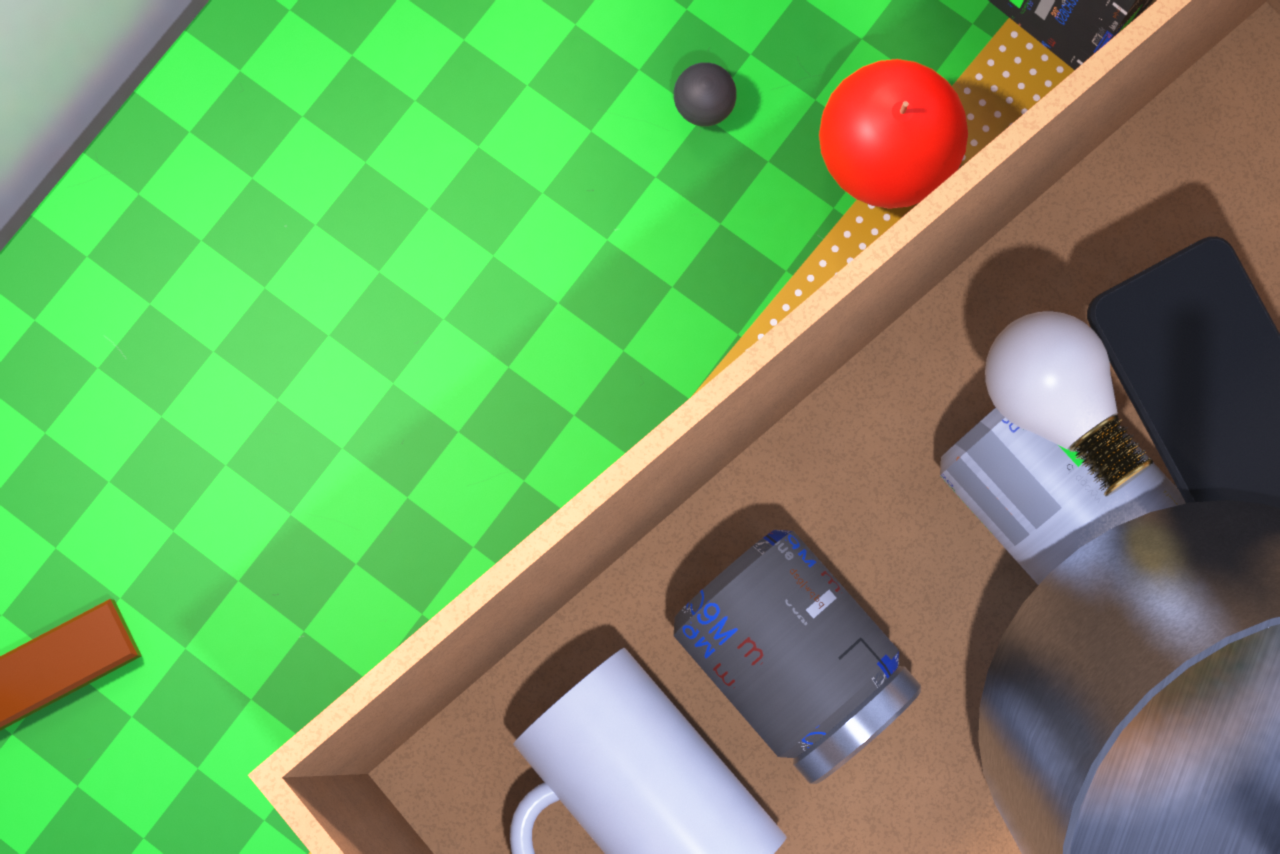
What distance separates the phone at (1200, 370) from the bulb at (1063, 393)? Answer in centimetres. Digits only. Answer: 7.9
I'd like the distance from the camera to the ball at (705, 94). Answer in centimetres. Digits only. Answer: 91.3
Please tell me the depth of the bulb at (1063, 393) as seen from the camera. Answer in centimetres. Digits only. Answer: 78.9
